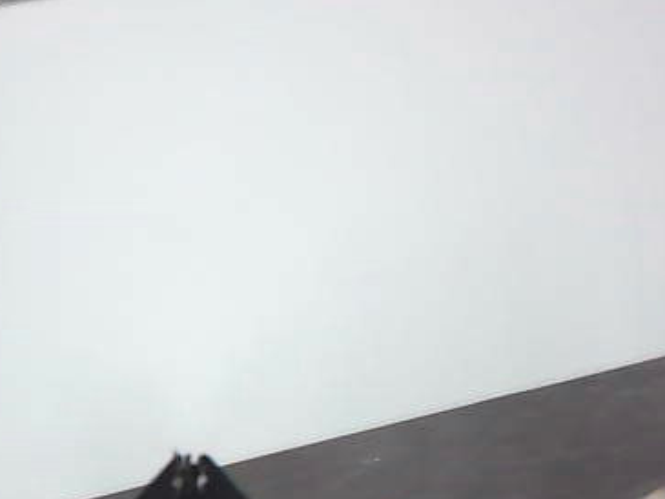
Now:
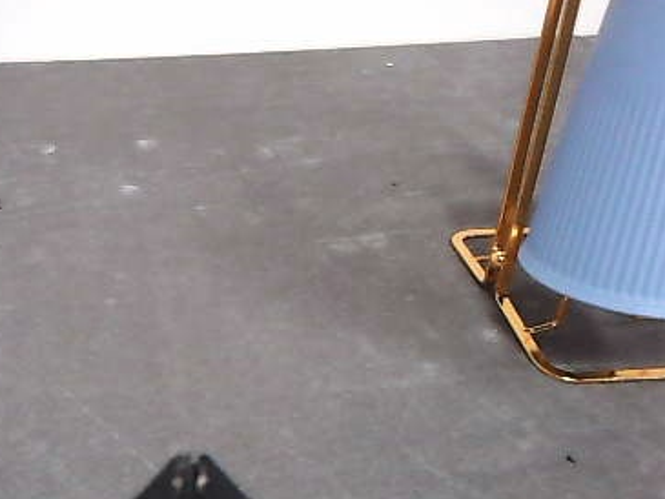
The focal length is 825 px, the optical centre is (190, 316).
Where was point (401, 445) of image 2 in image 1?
out of view
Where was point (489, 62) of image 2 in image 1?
[441, 443]
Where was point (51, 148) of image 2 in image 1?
out of view
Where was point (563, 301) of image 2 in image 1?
out of view
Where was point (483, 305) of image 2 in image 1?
out of view
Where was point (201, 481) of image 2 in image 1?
on the gripper
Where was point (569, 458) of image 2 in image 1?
out of view
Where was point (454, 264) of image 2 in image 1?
out of view
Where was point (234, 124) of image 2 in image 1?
out of view
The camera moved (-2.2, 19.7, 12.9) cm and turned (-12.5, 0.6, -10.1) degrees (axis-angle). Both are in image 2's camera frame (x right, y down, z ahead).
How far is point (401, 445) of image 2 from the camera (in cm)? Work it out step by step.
Match in image 1: out of view, so can't triangulate
Depth by eye ≈ 30.8 cm
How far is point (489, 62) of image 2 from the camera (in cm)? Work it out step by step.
Match in image 1: (441, 443)
Lens distortion: small
Corrected for the turn = (441, 443) rotated by (12.5, -0.6, 10.1) degrees = (418, 303)
Shift in y = 303 - 62 = 241 px
Pixels from centre = 303 - 316 = -13 px
Depth = (focal length * move down - pixels from centre * move ahead) / shift = (825 * 19.7 - (-13) * 12.9) / 241 = (16252.5 - (-167.7)) / 241 = 16420.2 / 241 = 68.1 cm
